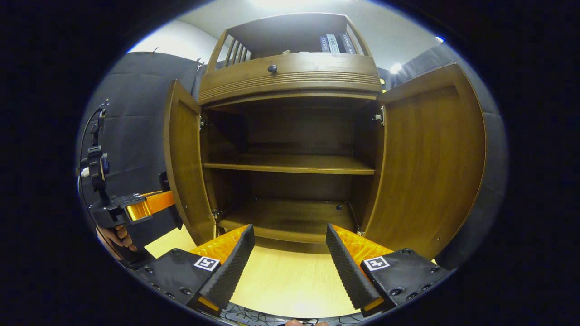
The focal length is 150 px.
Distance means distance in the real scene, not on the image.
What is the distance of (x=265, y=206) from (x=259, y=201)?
0.255ft

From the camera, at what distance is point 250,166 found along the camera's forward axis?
399mm

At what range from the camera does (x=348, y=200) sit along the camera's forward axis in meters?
0.69

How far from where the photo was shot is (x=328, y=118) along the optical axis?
2.108 ft

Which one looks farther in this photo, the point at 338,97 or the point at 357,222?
the point at 357,222

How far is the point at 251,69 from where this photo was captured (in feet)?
1.02

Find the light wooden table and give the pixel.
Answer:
(290, 280)

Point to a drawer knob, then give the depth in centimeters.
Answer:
(273, 69), 29.1 centimeters

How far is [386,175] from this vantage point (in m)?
0.28

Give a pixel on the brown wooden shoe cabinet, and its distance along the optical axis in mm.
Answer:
(290, 79), 303 mm

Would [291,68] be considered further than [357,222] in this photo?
No

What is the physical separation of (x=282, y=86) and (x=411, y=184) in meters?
0.37

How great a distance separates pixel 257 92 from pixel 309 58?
18.1 centimetres

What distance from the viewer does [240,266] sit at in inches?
3.33

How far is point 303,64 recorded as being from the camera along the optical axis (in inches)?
11.40

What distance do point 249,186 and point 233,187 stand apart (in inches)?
6.91

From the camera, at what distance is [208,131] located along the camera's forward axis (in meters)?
0.43

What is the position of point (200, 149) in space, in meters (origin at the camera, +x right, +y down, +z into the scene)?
(-0.288, -0.061, 0.398)

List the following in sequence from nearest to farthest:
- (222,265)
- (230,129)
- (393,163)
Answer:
(222,265) < (393,163) < (230,129)

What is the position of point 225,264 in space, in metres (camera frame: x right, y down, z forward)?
(-0.043, 0.072, 0.067)
